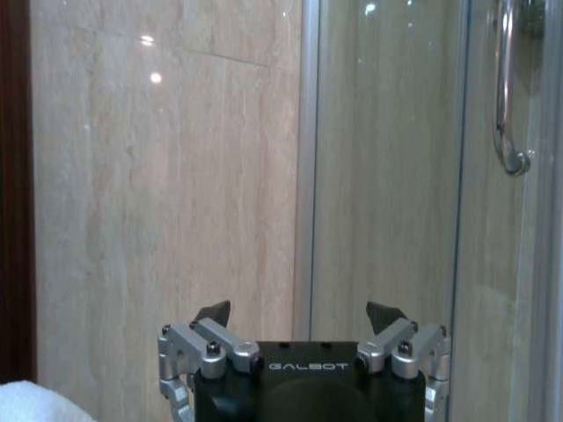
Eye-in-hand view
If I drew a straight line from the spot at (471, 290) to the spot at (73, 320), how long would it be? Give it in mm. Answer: approximately 619 millimeters
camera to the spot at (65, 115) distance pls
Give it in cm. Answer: approximately 49.0 centimeters
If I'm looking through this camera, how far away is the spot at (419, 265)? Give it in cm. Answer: approximately 36.8 centimeters
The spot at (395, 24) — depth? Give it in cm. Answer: approximately 42.6 centimeters
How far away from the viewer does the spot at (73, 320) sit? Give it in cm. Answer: approximately 50.7 centimeters
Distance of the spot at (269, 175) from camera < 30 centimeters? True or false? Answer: false
